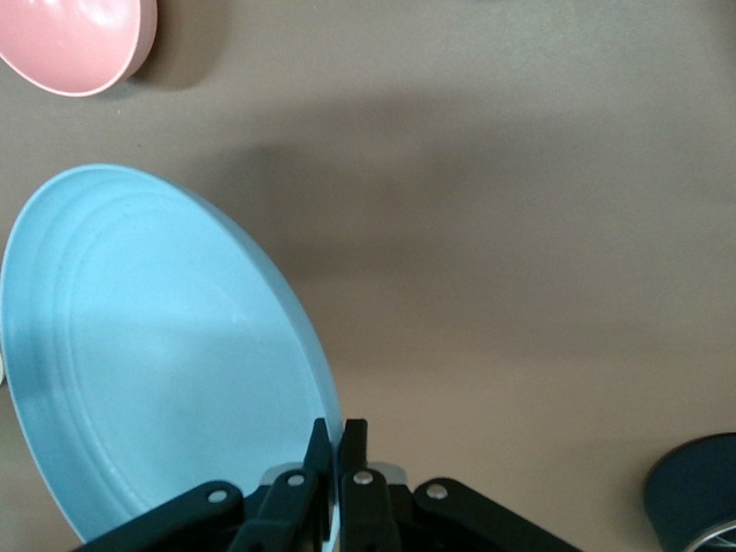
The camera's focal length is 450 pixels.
blue plate visible? (Y/N) Y
